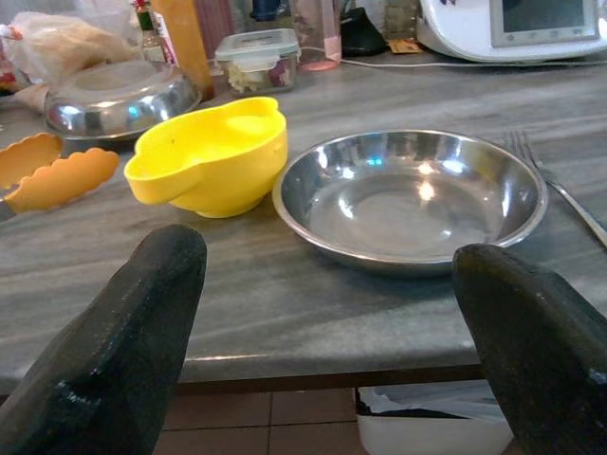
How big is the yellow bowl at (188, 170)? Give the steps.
Actual size ≈ 10.3 cm
Edges: (130, 185), (286, 145)
Size in pixels = sqrt((286 - 130)^2 + (185 - 145)^2) = 161 px
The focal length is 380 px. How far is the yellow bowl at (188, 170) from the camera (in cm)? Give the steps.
Distance = focal length * actual size / size in pixels = 380 * 10.3 / 161 = 24.3 cm
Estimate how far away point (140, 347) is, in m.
0.064
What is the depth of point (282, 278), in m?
0.226
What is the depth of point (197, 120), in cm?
31.1
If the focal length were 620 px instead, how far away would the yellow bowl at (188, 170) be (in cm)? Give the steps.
Distance = focal length * actual size / size in pixels = 620 * 10.3 / 161 = 39.7 cm
